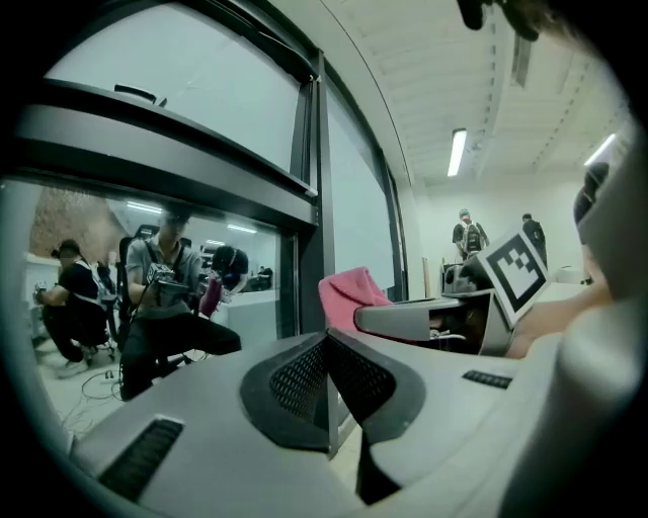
The point at (221, 176) is at a depth of 21.5 cm.
The camera is separated from the point at (380, 145) by 199.5 cm.
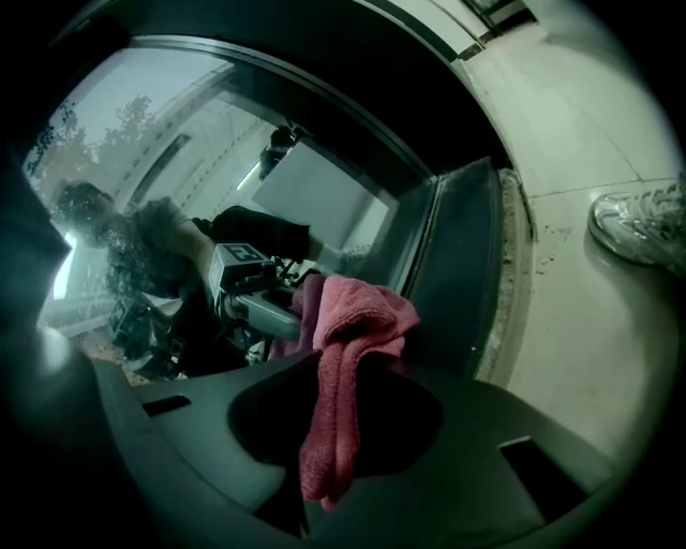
The point at (341, 230) is at a depth of 92.9 cm.
The camera is separated from the point at (333, 413) by 6.9 cm.
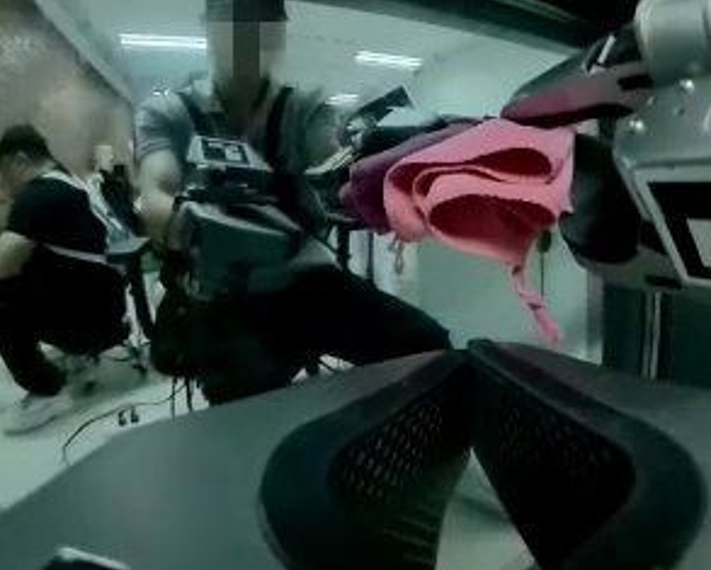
The point at (695, 365) is at a depth of 34.0 cm.
The camera is separated from the point at (345, 399) by 8.5 cm.
